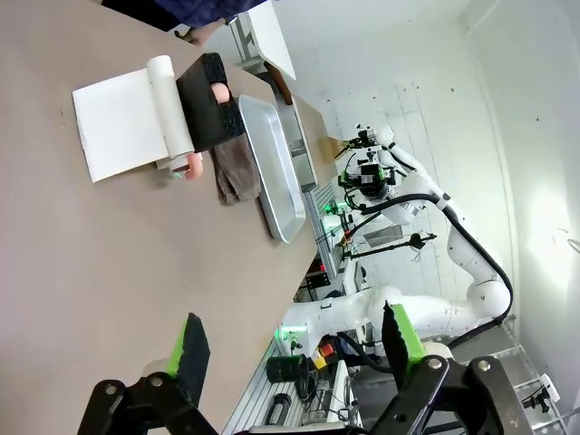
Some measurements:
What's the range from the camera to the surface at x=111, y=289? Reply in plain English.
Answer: From the viewpoint of this photo, the surface at x=111, y=289 is 0.29 m away.
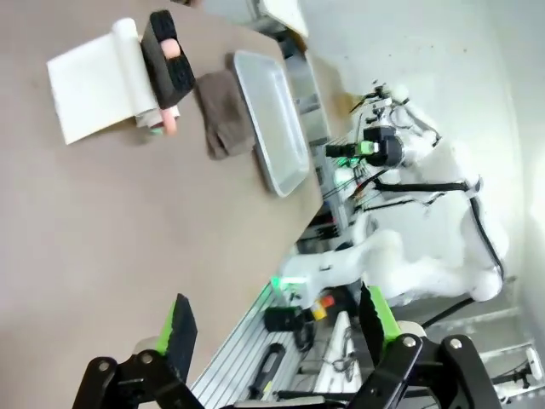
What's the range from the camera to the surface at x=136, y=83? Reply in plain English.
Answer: From the viewpoint of this photo, the surface at x=136, y=83 is 0.27 m away.
